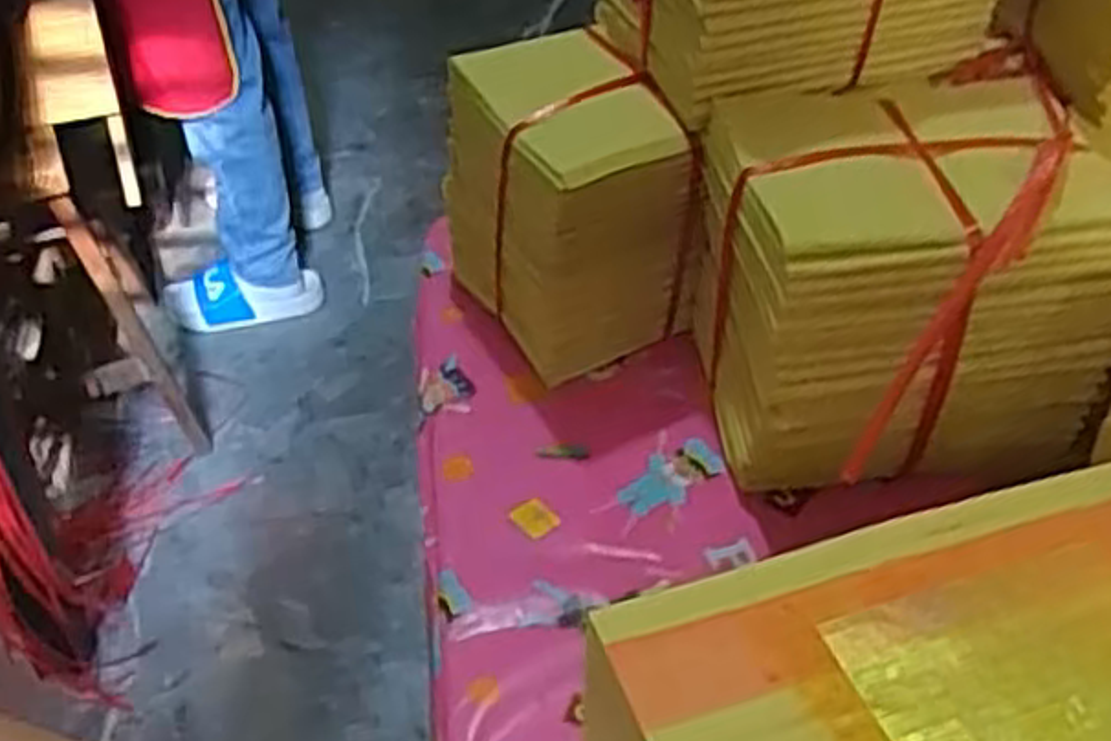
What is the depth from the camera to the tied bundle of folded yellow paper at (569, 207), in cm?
64.9
